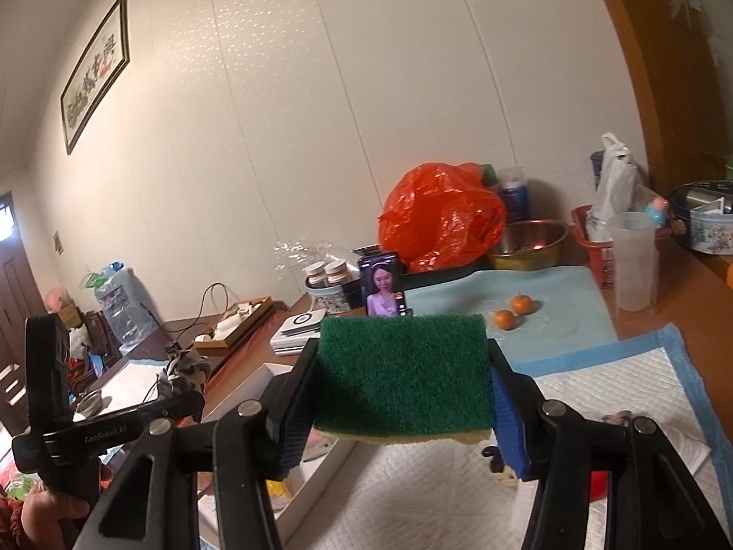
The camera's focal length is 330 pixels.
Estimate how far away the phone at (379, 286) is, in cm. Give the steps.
Physical span ≈ 6.9 cm
Endpoints: (361, 289), (401, 283)
Span in pixels = √((401 − 361)² + (289 − 283)²) = 40 px
Depth = focal length × physical span ÷ span in pixels = 330 × 6.9 ÷ 40 = 56.9 cm
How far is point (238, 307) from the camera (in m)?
1.146
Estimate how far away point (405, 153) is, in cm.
85.0
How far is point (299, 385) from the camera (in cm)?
8.3
